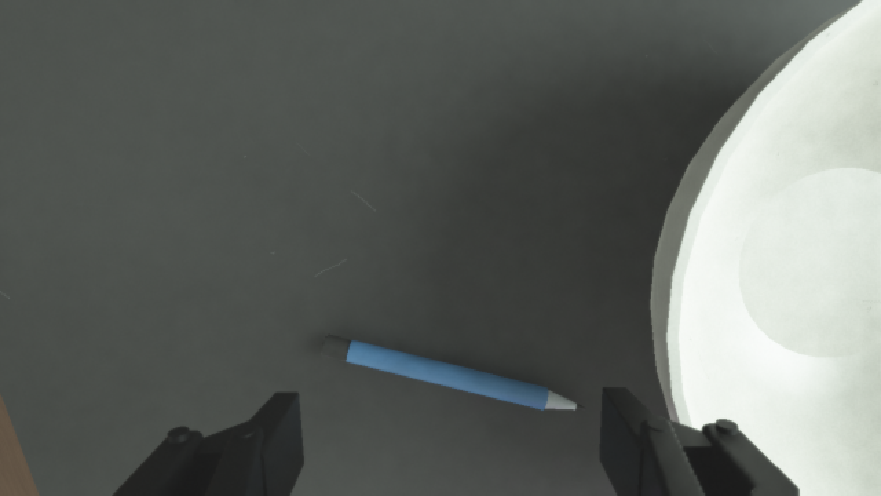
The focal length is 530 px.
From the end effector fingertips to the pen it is 6.8 cm.
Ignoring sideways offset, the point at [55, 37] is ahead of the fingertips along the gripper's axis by 8.5 cm.
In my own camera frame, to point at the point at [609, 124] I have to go up.
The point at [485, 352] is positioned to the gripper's right.
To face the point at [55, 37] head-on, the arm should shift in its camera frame up.
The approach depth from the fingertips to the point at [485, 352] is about 7.5 cm.
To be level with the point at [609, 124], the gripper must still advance 7.8 cm.
